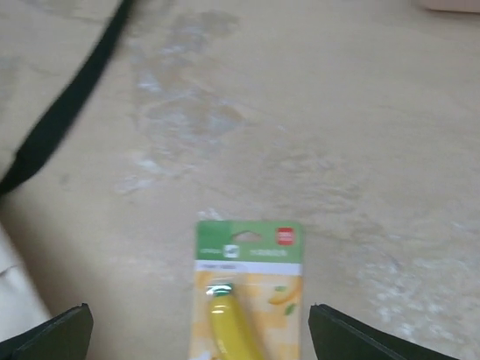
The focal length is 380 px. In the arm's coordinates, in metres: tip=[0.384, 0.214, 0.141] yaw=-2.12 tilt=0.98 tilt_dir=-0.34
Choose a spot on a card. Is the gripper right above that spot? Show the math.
Card: at (250, 320)
Where the gripper would land: (255, 304)
Offset right in the image ≈ -0.005 m
Offset up in the image ≈ -0.011 m
Image right, in the arm's axes = (cos(yaw), sin(yaw)) = (cos(-2.12), sin(-2.12)) = (-0.522, -0.853)
Image up, in the arm's axes = (-sin(yaw), cos(yaw)) = (0.853, -0.522)
Move = offset right · image right + offset up · image up = -0.005 · (-0.522, -0.853) + (-0.011) · (0.853, -0.522) = (-0.007, 0.010) m
Goal = tip + move = (0.384, 0.214) + (-0.007, 0.010) = (0.377, 0.224) m
Length of the move = √((-0.007)² + 0.010²) = 0.012 m
Lined up (within 0.02 m)? 0.012 < 0.02, so yes
